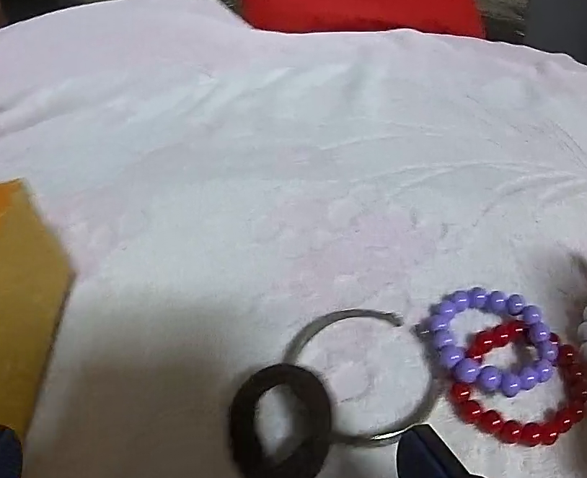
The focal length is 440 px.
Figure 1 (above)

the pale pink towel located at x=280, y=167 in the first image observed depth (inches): 11.0
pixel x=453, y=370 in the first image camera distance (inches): 6.5
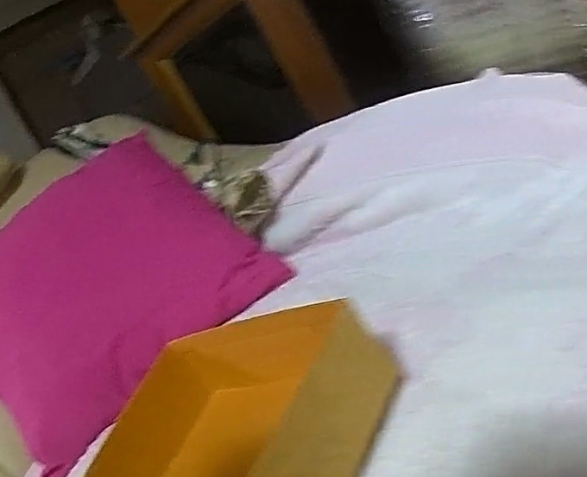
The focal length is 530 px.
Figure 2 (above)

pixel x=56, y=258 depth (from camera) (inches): 24.8
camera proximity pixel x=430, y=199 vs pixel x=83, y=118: pixel x=430, y=199
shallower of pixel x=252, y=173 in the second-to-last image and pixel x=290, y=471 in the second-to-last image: pixel x=290, y=471 in the second-to-last image
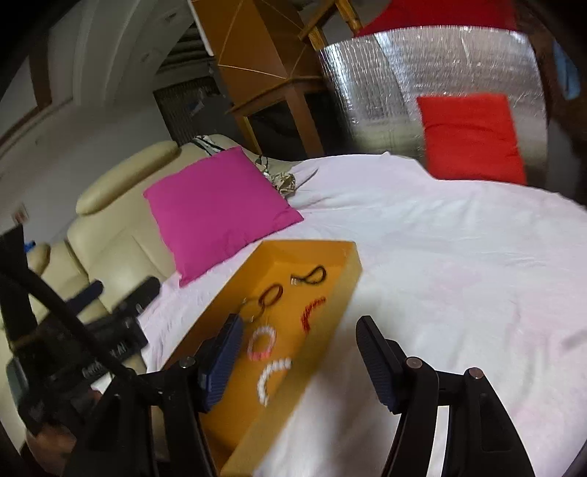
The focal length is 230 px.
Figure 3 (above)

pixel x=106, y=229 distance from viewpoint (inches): 23.5
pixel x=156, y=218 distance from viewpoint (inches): 22.8
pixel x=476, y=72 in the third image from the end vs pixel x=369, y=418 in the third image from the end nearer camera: pixel x=369, y=418 in the third image from the end
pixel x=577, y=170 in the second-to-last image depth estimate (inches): 17.6
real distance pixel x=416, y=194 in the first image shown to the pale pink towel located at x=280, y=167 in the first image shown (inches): 3.4
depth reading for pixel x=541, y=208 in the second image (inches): 16.4
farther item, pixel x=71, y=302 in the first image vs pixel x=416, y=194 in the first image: pixel x=416, y=194 in the first image
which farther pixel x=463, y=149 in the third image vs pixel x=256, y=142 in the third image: pixel x=256, y=142 in the third image
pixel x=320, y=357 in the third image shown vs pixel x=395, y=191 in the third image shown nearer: pixel x=320, y=357 in the third image shown
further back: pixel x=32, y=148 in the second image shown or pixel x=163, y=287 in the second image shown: pixel x=32, y=148 in the second image shown
